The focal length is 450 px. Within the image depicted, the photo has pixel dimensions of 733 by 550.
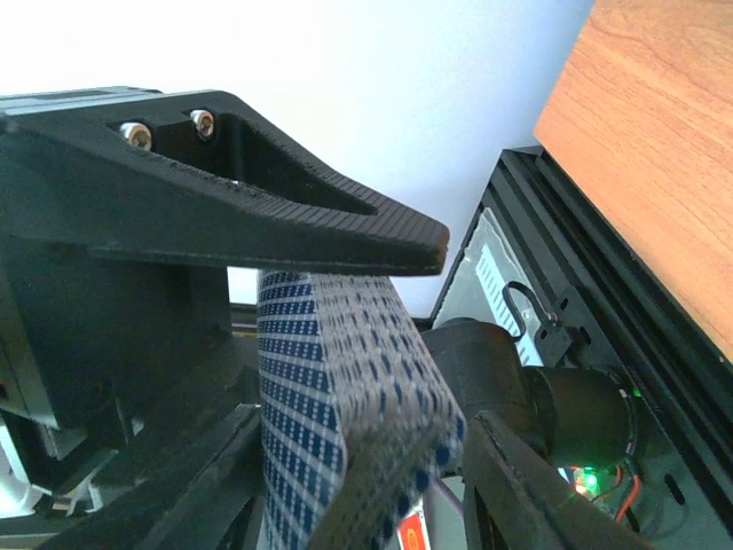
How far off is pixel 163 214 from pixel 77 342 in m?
0.044

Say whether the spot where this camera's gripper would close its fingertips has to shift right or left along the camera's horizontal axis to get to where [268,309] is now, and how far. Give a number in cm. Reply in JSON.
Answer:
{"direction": "left", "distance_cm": 2.2}

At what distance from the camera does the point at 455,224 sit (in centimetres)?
57.1

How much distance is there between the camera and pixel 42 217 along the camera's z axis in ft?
0.258

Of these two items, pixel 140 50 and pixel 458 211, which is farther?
pixel 458 211

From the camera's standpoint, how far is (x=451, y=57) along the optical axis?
0.436 metres

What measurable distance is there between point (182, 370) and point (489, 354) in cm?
16.7

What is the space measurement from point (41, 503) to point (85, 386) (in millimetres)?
275

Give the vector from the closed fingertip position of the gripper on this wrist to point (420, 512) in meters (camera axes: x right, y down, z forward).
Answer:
(0.071, 0.284, 0.500)

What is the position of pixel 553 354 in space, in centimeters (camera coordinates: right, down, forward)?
(14.9, 6.4, 35.8)

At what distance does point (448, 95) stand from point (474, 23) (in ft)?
0.227

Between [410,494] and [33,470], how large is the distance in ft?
0.378

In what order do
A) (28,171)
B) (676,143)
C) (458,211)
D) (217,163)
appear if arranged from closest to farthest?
(28,171) → (217,163) → (676,143) → (458,211)

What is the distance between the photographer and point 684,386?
0.264 metres

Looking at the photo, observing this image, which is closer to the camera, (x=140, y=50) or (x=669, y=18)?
(x=669, y=18)

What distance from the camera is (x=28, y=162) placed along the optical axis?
7.4 cm

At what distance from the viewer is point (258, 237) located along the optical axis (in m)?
0.081

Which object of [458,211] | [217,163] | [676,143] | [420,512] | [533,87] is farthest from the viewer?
[420,512]

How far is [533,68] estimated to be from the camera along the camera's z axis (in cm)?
44.5

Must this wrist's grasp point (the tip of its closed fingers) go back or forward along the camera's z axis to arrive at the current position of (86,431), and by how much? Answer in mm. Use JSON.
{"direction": "forward", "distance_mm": 19}

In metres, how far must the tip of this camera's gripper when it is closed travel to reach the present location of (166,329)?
0.070

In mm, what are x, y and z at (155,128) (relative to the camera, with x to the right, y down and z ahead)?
(-43, -29, 90)

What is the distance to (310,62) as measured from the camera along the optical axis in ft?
1.407

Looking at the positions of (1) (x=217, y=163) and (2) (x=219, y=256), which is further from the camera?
(1) (x=217, y=163)

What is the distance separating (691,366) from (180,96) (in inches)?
11.90

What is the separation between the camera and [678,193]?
0.264 meters

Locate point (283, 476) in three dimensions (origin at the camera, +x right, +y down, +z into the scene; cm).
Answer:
(-1.2, 2.9, 6.5)
